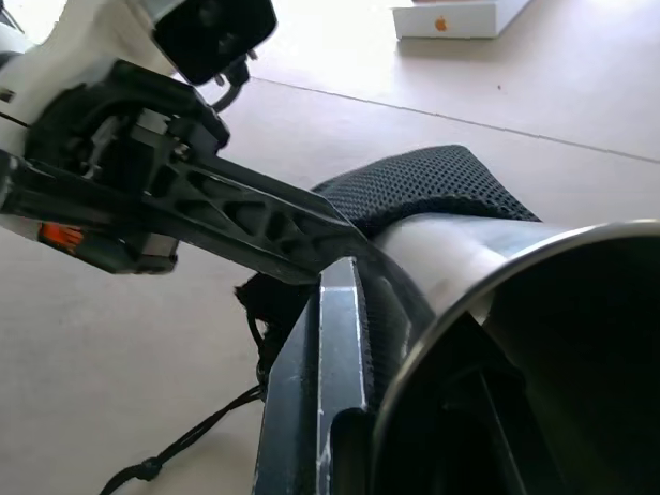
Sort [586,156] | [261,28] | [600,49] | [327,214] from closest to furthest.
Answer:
[327,214] → [261,28] → [586,156] → [600,49]

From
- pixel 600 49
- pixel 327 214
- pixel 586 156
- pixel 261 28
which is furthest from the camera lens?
pixel 600 49

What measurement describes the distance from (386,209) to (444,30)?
0.279 metres

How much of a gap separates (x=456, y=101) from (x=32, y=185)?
24.5cm

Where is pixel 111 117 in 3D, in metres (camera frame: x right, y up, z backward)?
(-0.064, 0.038, -0.124)

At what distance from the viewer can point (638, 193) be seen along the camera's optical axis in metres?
0.188

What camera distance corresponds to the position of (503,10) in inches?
12.02

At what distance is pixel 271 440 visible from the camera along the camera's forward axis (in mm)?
57

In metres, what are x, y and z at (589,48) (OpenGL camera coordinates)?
(0.168, 0.128, -0.271)

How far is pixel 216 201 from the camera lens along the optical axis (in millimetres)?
119

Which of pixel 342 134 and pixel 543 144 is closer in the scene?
pixel 543 144

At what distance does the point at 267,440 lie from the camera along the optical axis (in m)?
0.057

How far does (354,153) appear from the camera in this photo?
273 millimetres

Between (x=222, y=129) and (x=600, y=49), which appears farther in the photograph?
(x=600, y=49)

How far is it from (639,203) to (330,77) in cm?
24.9

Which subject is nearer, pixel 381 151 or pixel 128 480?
pixel 128 480

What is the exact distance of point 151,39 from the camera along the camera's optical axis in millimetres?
129

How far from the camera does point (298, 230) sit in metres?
0.115

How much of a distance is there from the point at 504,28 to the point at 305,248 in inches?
11.73

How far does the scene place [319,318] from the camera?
69mm

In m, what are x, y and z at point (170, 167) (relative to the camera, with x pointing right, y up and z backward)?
(-0.045, 0.023, -0.120)

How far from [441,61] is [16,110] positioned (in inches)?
11.11

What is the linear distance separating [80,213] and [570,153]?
0.220 meters
